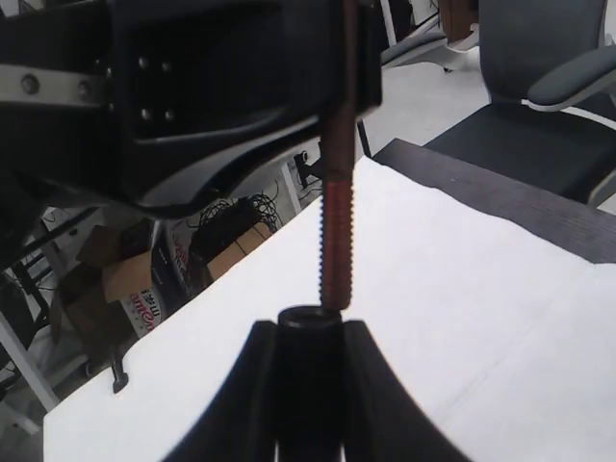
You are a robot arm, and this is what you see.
### camera to the surface at x=326, y=83 distance pls
Measure in inches. Number only.
3.8

### Is the surface at x=268, y=359 less than 9 inches away from where the picture was taken?
Yes

### What's the distance to the surface at x=449, y=283 from the camera position, in inches? Number only.
17.8

### Depth estimate for the surface at x=495, y=155, please. Measure in inches. Number only.
41.5

### What's the 3D distance the surface at x=326, y=83 to the surface at x=495, y=155, in inches? Number only.
41.0

### Is the surface at x=579, y=62 or is the surface at x=508, y=71 the farther one from the camera?
surface at x=508, y=71

### how far between the surface at x=449, y=283 and the surface at x=508, y=71
Measure in inches. Number only.
35.8

